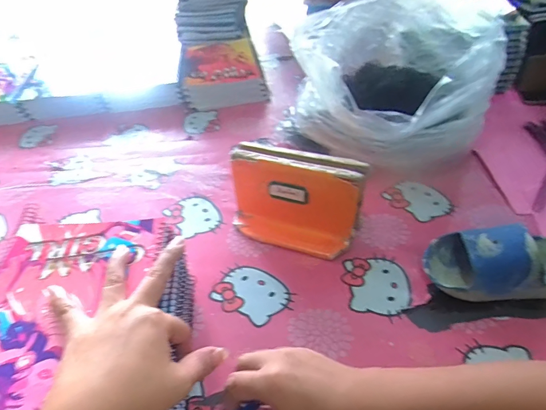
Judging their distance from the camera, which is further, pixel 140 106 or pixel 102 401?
pixel 140 106

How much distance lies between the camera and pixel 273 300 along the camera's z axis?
0.428m

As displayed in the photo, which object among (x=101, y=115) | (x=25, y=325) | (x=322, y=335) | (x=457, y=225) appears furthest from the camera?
(x=101, y=115)

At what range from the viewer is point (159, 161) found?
0.628 metres

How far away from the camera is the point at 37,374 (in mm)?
245

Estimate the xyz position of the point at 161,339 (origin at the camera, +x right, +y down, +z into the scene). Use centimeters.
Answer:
(-7.6, 9.2, 24.2)

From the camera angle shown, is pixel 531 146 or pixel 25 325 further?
pixel 531 146

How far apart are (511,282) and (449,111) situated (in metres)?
0.251

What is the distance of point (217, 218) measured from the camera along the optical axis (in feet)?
1.728

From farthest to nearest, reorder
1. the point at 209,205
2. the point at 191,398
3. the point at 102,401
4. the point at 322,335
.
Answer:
1. the point at 209,205
2. the point at 322,335
3. the point at 191,398
4. the point at 102,401

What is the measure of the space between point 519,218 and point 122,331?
509mm

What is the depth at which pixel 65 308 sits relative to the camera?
0.890ft

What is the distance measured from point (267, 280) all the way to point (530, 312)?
0.927 feet

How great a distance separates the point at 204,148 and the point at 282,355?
0.443 meters

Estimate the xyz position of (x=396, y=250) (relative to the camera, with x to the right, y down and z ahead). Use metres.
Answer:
(0.152, 0.058, 0.474)

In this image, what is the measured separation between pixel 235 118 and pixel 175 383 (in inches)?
22.27

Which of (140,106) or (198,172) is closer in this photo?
(198,172)

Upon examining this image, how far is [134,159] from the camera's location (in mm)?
636

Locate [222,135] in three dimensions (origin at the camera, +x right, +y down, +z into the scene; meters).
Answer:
(-0.096, -0.128, 0.685)

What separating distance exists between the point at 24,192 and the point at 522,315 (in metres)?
0.704

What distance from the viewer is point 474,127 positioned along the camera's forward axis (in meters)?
0.560

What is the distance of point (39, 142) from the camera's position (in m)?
0.682

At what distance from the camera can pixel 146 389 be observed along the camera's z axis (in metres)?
0.216
